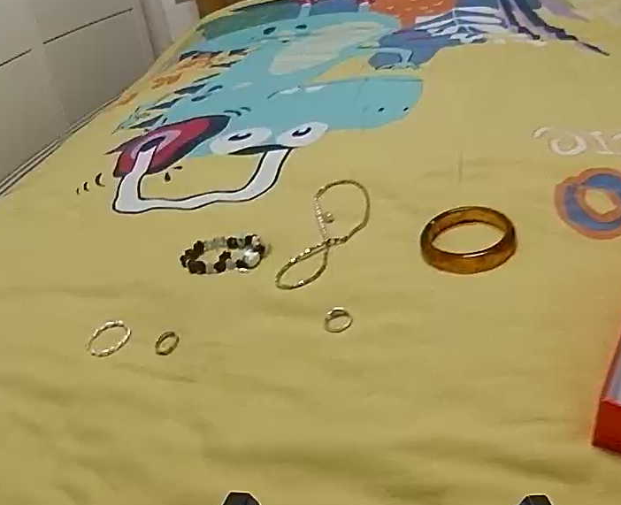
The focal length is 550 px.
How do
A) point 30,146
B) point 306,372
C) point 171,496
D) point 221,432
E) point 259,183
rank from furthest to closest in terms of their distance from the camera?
point 30,146 > point 259,183 > point 306,372 > point 221,432 > point 171,496

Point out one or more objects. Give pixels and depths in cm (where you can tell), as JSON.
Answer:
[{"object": "yellow bedspread", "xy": [374, 470], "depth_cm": 26.6}, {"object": "amber bangle", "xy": [468, 240]}, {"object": "small ring", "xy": [167, 342]}, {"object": "gold chain", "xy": [326, 234]}, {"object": "thin hoop", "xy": [107, 340]}, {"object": "bead bracelet", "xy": [225, 253]}]

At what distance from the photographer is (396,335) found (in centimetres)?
34.8

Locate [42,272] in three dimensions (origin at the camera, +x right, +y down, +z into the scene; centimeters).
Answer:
(-30.8, 1.0, 57.5)

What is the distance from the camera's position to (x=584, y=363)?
0.292 m

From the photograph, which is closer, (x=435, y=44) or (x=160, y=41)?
(x=435, y=44)

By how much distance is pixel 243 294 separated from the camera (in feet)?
1.397

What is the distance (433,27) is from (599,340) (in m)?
1.085

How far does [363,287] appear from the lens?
396mm

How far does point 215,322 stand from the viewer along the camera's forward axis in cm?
40.8

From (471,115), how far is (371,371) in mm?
443

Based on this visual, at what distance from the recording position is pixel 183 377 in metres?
0.367

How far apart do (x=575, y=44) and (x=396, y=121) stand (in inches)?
22.75

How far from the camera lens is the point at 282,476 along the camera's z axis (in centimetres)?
27.8

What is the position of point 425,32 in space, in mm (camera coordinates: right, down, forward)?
(243, -515, 1167)

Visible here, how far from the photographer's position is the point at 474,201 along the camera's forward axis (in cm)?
46.4

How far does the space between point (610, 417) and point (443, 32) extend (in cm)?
110.5

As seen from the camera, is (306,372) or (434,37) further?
(434,37)
